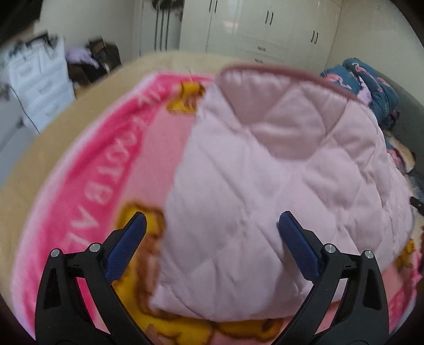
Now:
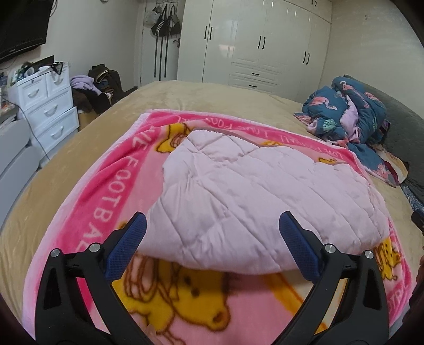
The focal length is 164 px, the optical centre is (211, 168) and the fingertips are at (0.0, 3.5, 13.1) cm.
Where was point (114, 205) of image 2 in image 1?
[115, 180]
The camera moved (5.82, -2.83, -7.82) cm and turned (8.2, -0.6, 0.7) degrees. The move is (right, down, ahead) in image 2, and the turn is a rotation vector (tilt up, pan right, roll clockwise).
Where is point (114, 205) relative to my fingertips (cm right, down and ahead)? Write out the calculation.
In image 1: (115, 180)
Lens distortion: too large to triangulate
Estimated depth ≈ 28.3 cm
Right of the camera ≈ -19.8 cm
Down from the camera ≈ 7.4 cm
From the fingertips = (right, down, depth) − fingertips = (-19.8, 7.4, 28.3) − (0.0, 3.5, 13.1) = (-19.8, 3.9, 15.2) cm
Would the fingertips close on that exact spot? no
